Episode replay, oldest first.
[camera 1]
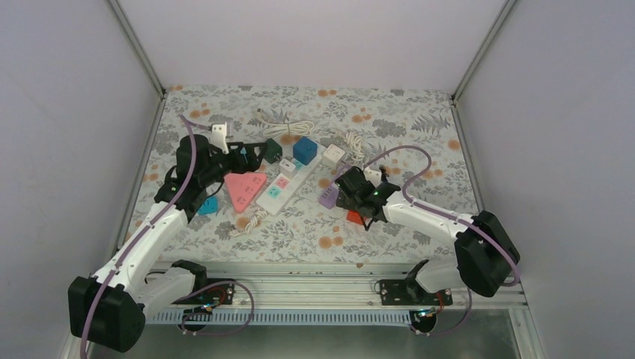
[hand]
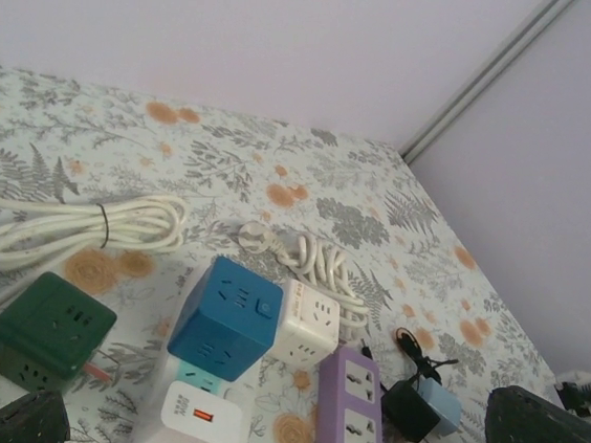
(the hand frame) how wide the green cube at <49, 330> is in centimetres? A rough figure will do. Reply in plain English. Edge to edge, the green cube at <49, 330> spans 6 cm.
